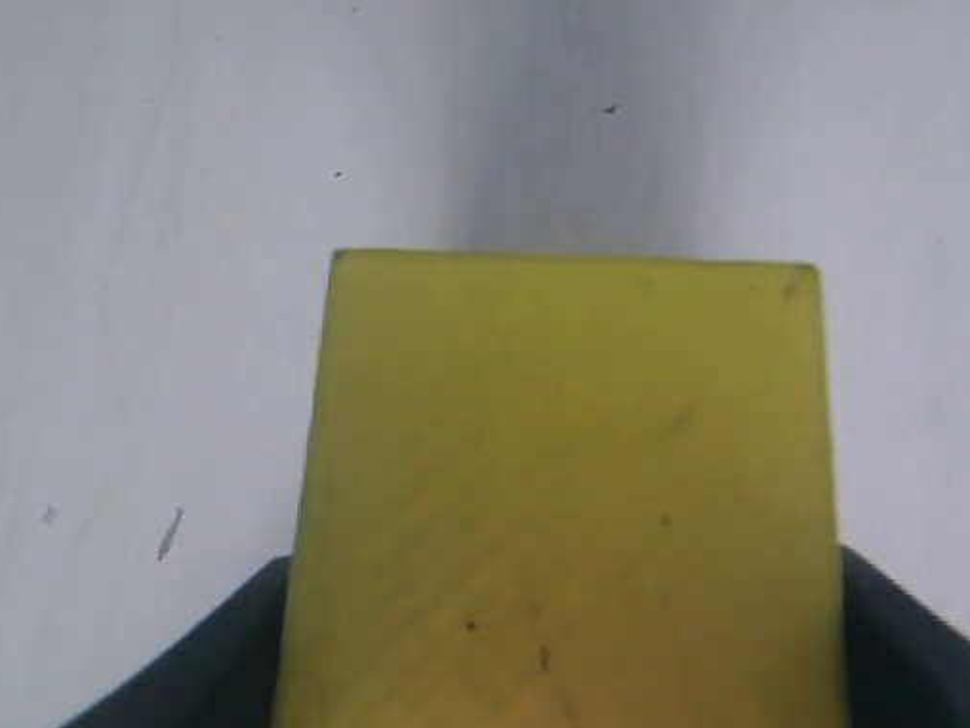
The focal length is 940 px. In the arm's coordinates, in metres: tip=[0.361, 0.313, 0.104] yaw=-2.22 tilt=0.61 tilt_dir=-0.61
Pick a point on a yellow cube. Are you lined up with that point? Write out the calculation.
Yellow cube: pixel (565, 566)
Where the gripper would land if it went straight down: (560, 623)
Error right in the picture: about -0.001 m
Error up in the picture: about 0.006 m
Picture right, in the arm's axes = (cos(yaw), sin(yaw)) = (cos(-2.22), sin(-2.22)) = (-0.605, -0.797)
Picture up, in the arm's axes = (-sin(yaw), cos(yaw)) = (0.797, -0.605)
Move = error right * picture right + error up * picture up = -0.001 * (-0.605, -0.797) + 0.006 * (0.797, -0.605) = (0.005, -0.003) m
Goal = tip + move = (0.361, 0.313) + (0.005, -0.003) = (0.366, 0.310) m
Length of the move = sqrt(0.005^2 + (-0.003)^2) = 0.006 m
Lined up (within 0.02 m)? 0.006 < 0.02, so yes
